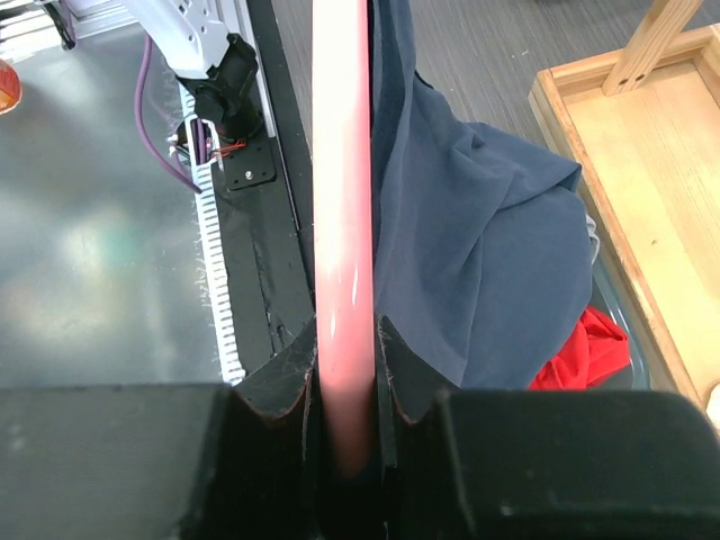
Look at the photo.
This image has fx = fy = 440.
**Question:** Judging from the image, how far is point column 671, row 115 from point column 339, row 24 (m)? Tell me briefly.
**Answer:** roughly 0.644 m

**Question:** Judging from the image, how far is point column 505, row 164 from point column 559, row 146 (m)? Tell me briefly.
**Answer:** roughly 0.181 m

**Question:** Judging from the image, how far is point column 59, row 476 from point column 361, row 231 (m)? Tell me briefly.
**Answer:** roughly 0.071 m

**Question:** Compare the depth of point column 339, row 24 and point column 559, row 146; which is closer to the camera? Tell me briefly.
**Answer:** Point column 339, row 24, it seems.

